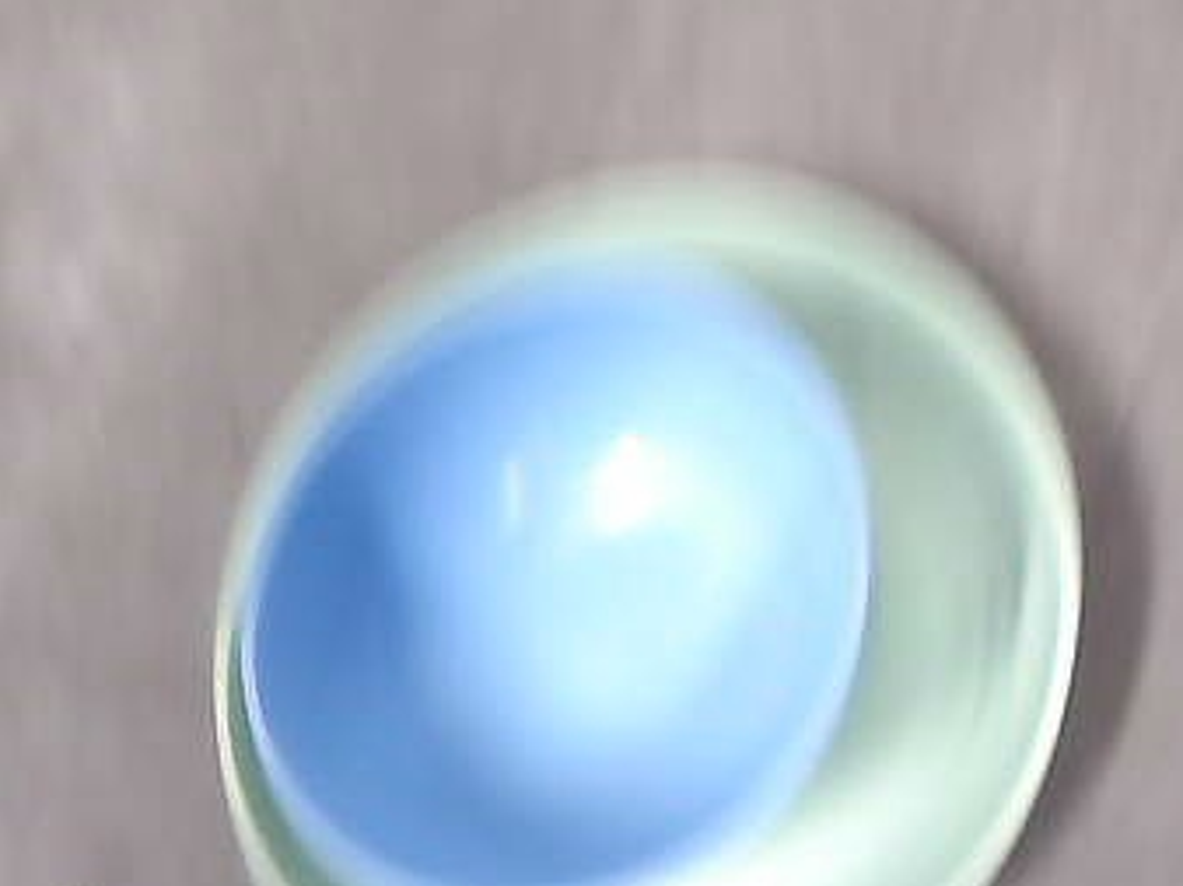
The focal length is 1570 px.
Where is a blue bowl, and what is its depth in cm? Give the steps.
Position in the image: (561, 590)
Opposite edges: (253, 583), (866, 583)
Size in pixels = 866 - 253 = 613 px
Real size ≈ 13.4 cm
Distance = focal length * real size / size in pixels = 1570 * 13.4 / 613 = 34.3 cm
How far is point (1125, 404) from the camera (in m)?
0.34
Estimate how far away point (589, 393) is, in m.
0.37
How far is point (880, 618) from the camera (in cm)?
34.5
